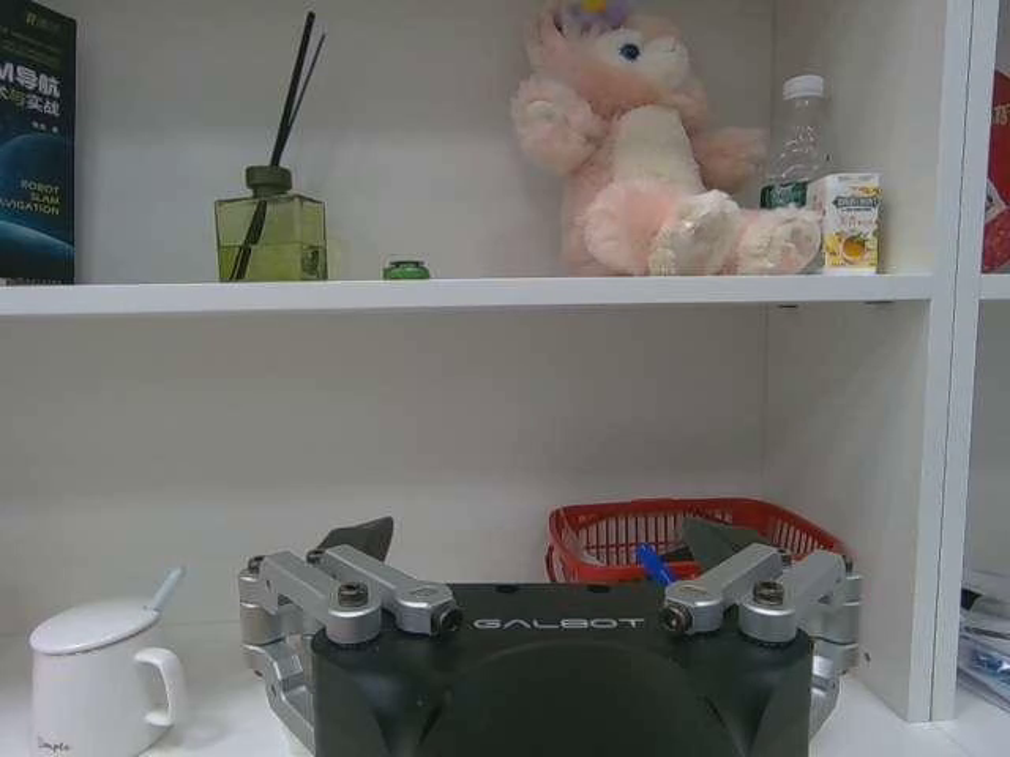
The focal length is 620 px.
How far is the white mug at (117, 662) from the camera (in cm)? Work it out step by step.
Physical span ≈ 9.9 cm
Edges: (34, 664), (179, 662)
Span in the image = √((179 - 34)² + (664 - 662)²) = 145 px
Distance from the camera = focal length × physical span / span in the image = 620 × 9.9 / 145 = 42.3 cm
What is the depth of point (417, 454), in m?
0.665
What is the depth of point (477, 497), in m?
0.675
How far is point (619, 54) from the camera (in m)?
0.536
